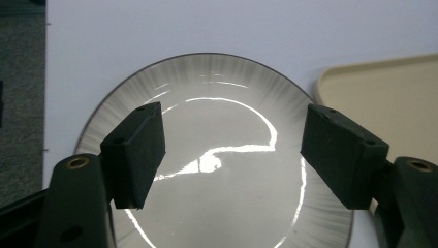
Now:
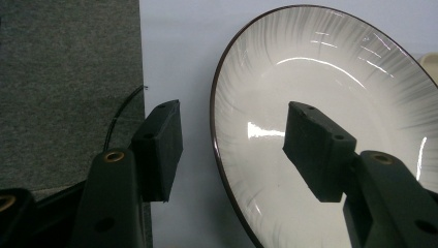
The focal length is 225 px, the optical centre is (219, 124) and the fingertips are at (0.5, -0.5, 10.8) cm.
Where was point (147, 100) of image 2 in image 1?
[46, 161]
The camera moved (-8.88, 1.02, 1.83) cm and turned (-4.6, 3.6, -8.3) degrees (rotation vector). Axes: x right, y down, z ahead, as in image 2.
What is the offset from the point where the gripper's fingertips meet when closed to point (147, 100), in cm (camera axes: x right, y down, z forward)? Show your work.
Match in image 1: (46, 161)
Lens distortion: small
Without the rotation = (46, 161) rotated by (4.6, -3.6, 8.3) degrees = (21, 117)
Parallax in x = 21 - 147 = -126 px
Pixels from centre = 21 - 219 = -198 px
Depth = (focal length · move right - pixels from centre · move ahead) / parallax = (225 · (-8.88) - (-198) · 1.83) / (-126) = (-1998 - (-362.34)) / (-126) = -1635.66 / (-126) = 13.0 cm
Right of the camera = (x - centre x) · depth / focal length = (147 - 219) · 13.0 / 225 = -4.2 cm
Down from the camera = (y - centre y) · depth / focal length = (100 - 124) · 13.0 / 225 = -1.4 cm
Offset = (right, down, depth) - fingertips = (-4.2, -1.4, 13.0) - (0.5, -0.5, 10.8) = (-4.7, -0.9, 2.2) cm
Would closing now pinch that exact spot? no
